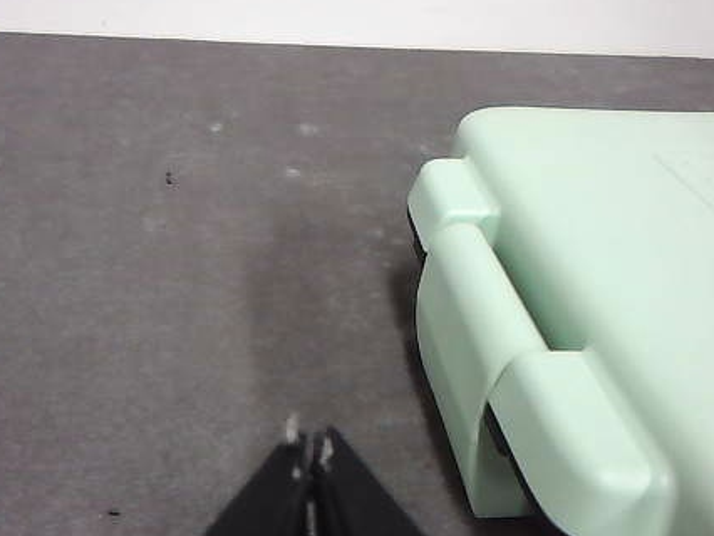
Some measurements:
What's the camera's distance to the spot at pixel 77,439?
around 26.9 cm
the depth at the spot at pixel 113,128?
around 49.5 cm
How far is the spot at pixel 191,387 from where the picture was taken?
around 29.8 cm
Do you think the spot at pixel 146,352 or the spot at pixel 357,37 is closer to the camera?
the spot at pixel 146,352
